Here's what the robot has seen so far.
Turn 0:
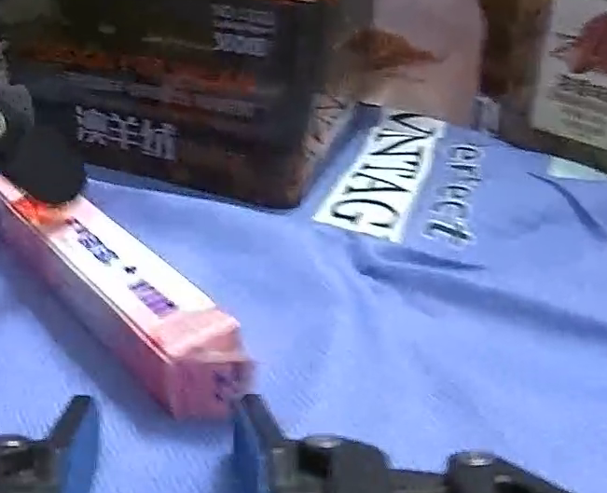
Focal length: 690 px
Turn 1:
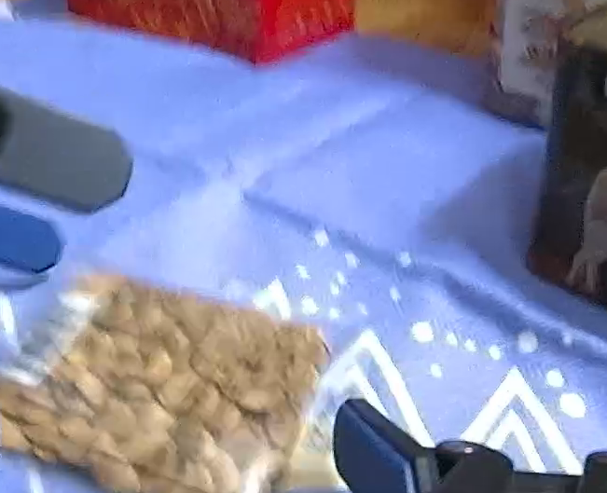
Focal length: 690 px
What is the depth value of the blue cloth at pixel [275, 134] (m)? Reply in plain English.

About 0.309 metres.

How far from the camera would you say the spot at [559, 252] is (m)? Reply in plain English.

I'd estimate 0.222 metres.

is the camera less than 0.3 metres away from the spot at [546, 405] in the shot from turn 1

Yes

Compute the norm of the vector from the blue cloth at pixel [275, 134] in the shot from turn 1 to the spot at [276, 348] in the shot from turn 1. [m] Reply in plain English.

My estimate is 0.141 metres.

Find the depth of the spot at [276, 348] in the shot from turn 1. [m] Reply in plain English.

About 0.192 metres.

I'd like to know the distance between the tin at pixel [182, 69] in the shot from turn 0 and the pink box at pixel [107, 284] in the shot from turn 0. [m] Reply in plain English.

Around 0.119 metres, point to point.

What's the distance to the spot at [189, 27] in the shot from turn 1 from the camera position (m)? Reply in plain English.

It's roughly 0.420 metres from the lens.

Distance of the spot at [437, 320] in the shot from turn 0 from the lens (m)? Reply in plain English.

It's about 0.206 metres away.

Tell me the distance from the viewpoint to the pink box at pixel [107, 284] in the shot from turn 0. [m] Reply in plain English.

Roughly 0.166 metres.

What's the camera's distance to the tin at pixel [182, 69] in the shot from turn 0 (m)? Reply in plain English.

0.257 metres.

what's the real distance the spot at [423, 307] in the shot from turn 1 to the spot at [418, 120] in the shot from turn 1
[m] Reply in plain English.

That's roughly 0.142 metres.

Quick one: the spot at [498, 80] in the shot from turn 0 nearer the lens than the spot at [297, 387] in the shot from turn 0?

No

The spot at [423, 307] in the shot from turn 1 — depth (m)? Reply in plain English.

Roughly 0.211 metres.

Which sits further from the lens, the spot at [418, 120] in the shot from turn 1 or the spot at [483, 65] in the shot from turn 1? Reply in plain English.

The spot at [483, 65] in the shot from turn 1 is further away.

